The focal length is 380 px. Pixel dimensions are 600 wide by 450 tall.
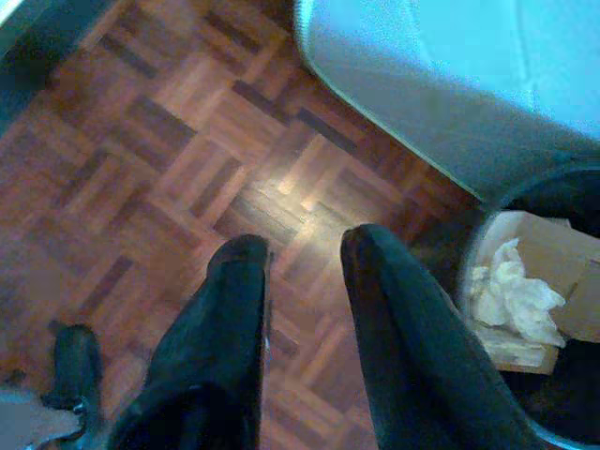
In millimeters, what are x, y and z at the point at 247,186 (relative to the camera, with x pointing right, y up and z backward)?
(-84, 63, -665)

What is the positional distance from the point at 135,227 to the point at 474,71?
56.1cm

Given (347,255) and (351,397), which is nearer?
(347,255)

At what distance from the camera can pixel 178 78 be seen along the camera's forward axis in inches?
26.28

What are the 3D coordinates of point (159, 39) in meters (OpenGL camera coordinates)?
(-0.241, 0.325, -0.669)

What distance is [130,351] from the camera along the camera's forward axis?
0.644 meters

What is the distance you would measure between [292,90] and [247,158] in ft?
0.490

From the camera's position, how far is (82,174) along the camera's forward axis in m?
0.649

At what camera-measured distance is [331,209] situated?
0.677 m

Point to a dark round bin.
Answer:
(552, 187)

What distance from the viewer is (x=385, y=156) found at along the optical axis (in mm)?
683

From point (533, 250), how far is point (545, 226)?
36mm

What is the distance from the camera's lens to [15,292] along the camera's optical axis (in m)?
0.633

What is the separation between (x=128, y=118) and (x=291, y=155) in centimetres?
29.1

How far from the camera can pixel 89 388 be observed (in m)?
0.598

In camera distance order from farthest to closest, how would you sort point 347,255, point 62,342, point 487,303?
point 62,342 → point 487,303 → point 347,255

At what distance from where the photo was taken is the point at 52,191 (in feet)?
2.118

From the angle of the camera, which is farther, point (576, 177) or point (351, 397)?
point (351, 397)
